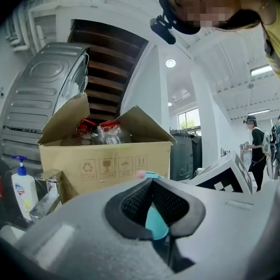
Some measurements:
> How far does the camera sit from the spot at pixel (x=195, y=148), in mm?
It's 1224 mm away.
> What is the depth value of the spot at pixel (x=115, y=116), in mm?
2009 mm, roughly.
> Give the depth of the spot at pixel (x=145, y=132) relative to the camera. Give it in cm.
49.2 cm from the camera.
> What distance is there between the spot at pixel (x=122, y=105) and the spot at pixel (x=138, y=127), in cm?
About 195.5 cm.
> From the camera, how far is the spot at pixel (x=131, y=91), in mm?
1551 mm or so.
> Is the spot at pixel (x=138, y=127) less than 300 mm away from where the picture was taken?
No
